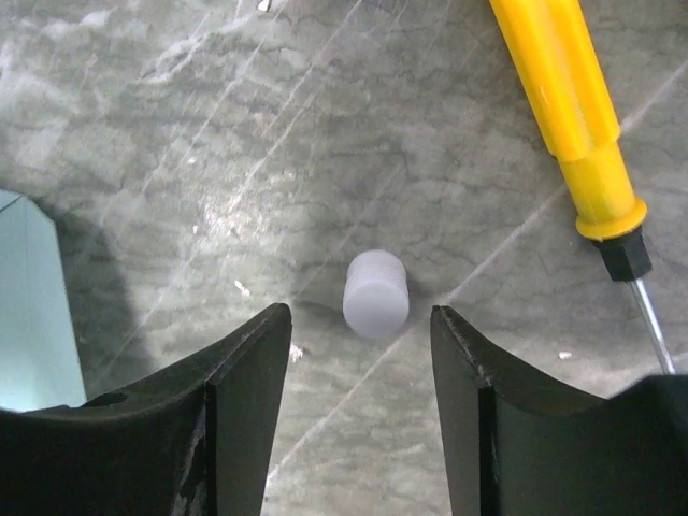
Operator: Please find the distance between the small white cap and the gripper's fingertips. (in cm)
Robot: 1.7
